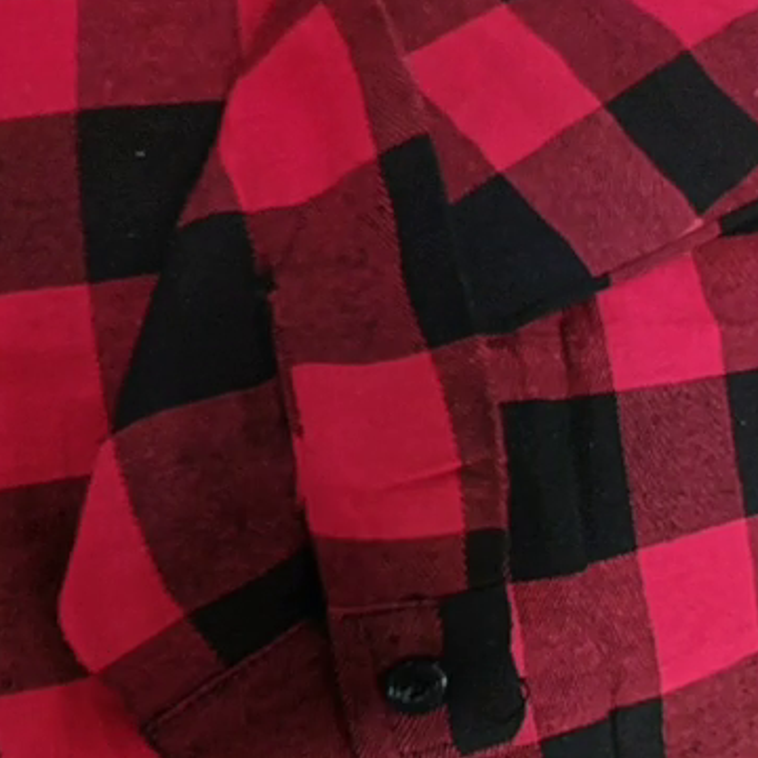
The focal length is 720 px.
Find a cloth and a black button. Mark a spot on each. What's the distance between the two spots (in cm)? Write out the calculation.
Cloth: at (321, 436), depth ≈ 12.5 cm
Black button: at (415, 683), depth ≈ 13.0 cm
Difference in the image plane ≈ 4.8 cm
Depth difference = 13.0 - 12.5 = 0.5 cm
Distance = √(difference in the image plane² + depth difference²) = √(4.8² + 0.5²) = 4.8 cm
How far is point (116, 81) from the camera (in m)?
0.132
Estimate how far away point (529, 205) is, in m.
0.161
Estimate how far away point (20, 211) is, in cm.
12.4
